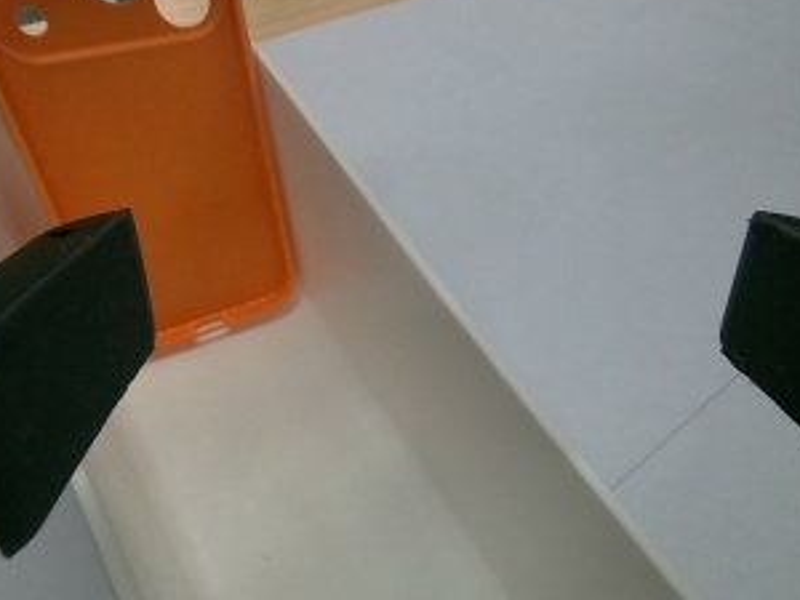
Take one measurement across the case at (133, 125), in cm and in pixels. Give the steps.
Physical size ~ 7.8 cm
Opposite edges: (30, 170), (260, 71)
Size in pixels = sqrt((260 - 30)**2 + (170 - 71)**2) = 250 px
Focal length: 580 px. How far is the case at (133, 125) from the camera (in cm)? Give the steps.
Distance from the camera = focal length * physical size / size in pixels = 580 * 7.8 / 250 = 18.1 cm
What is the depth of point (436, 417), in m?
0.188
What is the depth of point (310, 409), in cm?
22.2
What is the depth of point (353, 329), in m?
0.215
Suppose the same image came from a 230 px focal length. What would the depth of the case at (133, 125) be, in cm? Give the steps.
Distance from the camera = focal length * physical size / size in pixels = 230 * 7.8 / 250 = 7.2 cm
